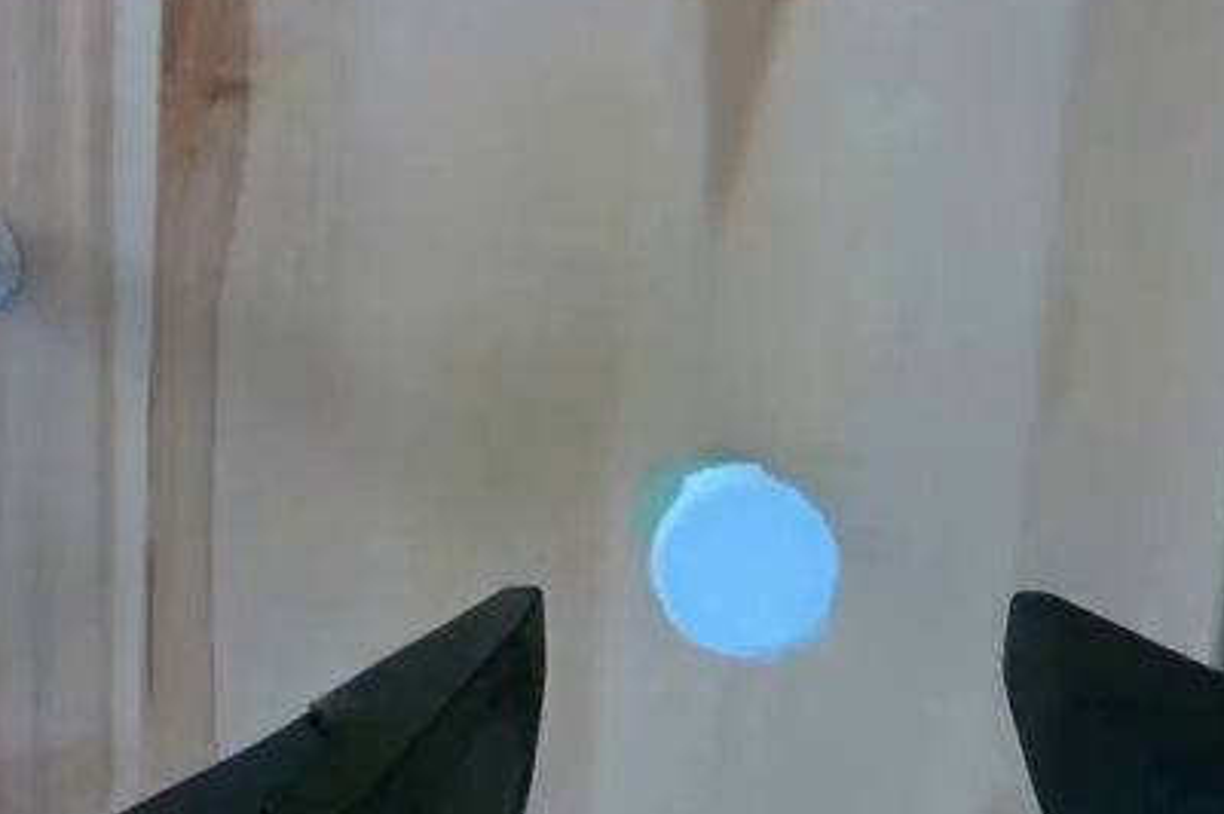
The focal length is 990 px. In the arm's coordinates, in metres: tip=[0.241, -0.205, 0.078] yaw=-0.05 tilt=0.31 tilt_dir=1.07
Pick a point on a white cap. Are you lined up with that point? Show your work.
White cap: at (742, 540)
Spot straight below the gripper: (715, 552)
Offset right in the image ≈ 0.004 m
Offset up in the image ≈ 0.002 m
Image right, in the arm's axes = (cos(yaw), sin(yaw)) = (cos(-0.05), sin(-0.05)) = (0.999, -0.050)
Image up, in the arm's axes = (-sin(yaw), cos(yaw)) = (0.050, 0.999)
Move = offset right · image right + offset up · image up = 0.004 · (0.999, -0.050) + 0.002 · (0.050, 0.999) = (0.004, 0.002) m
Target = tip + move = (0.241, -0.205) + (0.004, 0.002) = (0.245, -0.203) m
Length of the move = √(0.004² + 0.002²) = 0.004 m
Lined up (within 0.02 m)? 0.004 < 0.02, so yes
